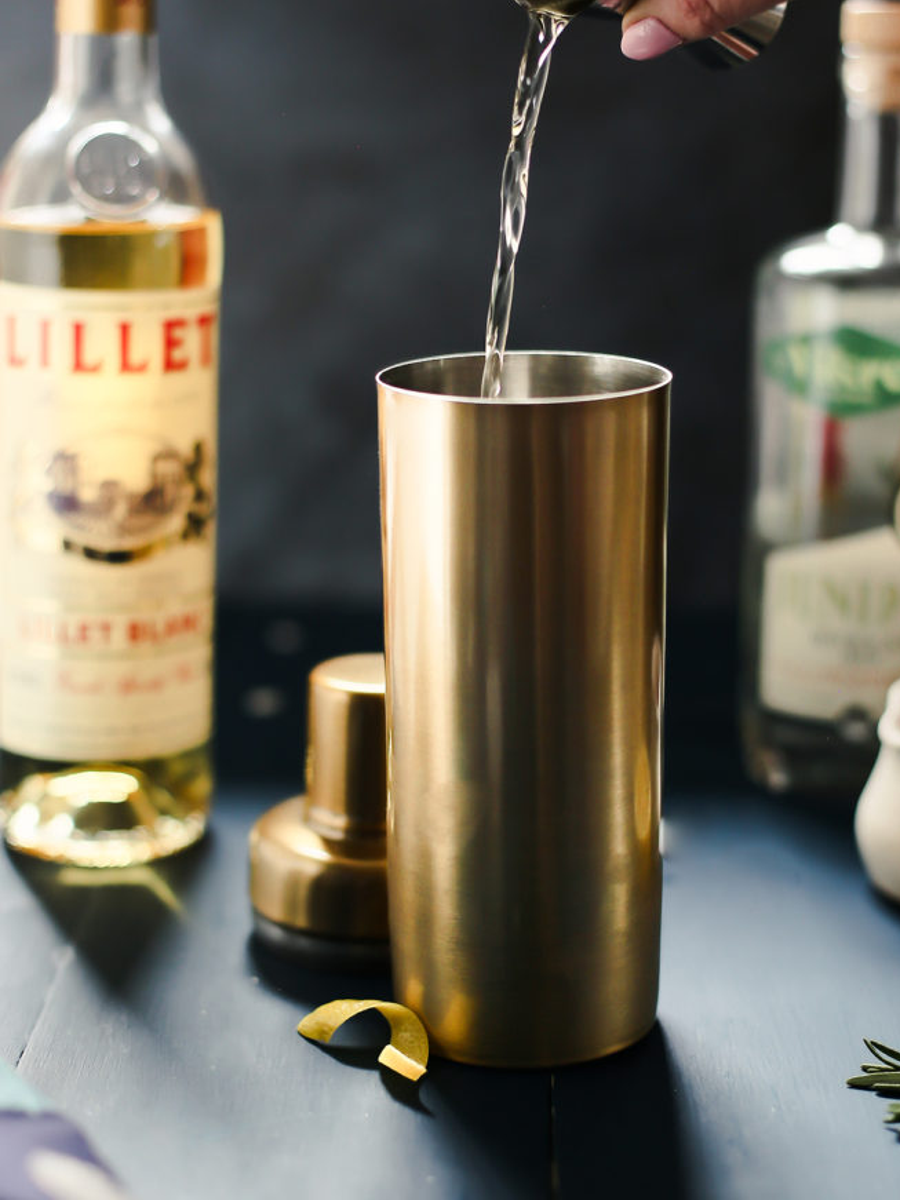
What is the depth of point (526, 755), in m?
0.631
